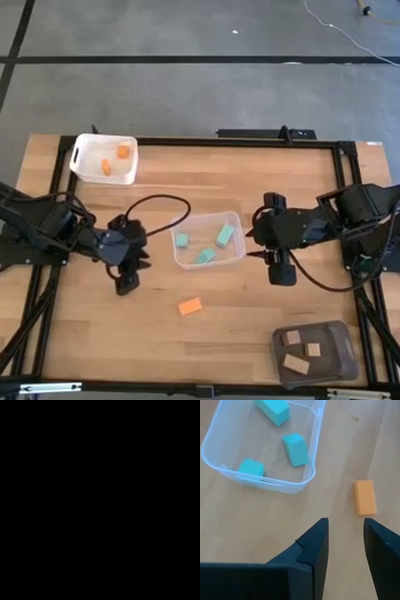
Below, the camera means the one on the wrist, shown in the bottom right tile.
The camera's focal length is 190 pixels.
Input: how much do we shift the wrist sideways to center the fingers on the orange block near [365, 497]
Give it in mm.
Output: 55 mm to the right
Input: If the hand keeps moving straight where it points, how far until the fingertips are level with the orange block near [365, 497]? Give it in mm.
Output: 214 mm
